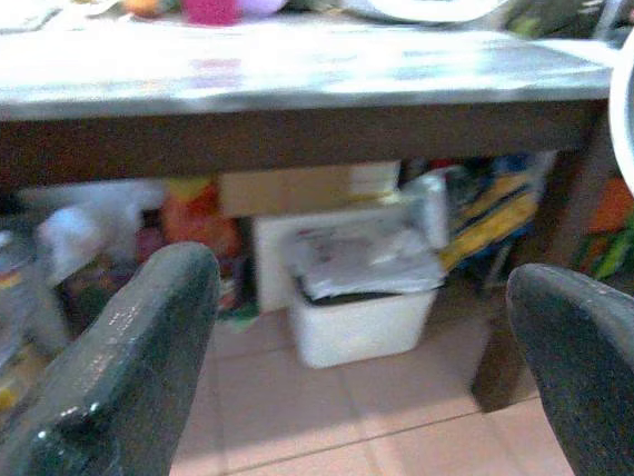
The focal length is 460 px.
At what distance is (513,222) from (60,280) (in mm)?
994

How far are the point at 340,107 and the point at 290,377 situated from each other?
0.736 meters

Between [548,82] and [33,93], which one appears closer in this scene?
[33,93]

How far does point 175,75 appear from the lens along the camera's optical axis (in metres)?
0.469

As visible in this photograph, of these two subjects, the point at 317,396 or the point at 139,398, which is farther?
the point at 317,396

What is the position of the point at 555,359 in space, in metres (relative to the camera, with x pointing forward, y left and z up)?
(0.081, -0.044, -0.022)

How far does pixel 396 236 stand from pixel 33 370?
82.1 cm

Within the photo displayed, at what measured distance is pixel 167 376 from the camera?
0.240 feet

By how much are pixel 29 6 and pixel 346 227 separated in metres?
0.697

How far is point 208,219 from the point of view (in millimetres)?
1050

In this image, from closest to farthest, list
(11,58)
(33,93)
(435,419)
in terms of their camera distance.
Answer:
(33,93) → (11,58) → (435,419)

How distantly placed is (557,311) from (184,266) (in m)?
0.070

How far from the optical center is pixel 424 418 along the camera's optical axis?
95.1 cm

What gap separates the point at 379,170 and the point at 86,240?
0.694 meters

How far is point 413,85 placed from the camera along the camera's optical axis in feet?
1.554

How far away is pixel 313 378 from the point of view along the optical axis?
102.9cm

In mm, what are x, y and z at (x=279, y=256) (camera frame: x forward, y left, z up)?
(1098, 89, -44)

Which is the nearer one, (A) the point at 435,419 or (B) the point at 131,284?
(B) the point at 131,284

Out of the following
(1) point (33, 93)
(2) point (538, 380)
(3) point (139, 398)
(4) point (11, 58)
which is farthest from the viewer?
(4) point (11, 58)

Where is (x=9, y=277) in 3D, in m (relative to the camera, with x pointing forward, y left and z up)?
(0.843, 0.561, -0.072)

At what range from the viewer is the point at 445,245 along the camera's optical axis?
1.093 metres

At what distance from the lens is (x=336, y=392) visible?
1002 millimetres

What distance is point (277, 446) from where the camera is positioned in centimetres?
89.7
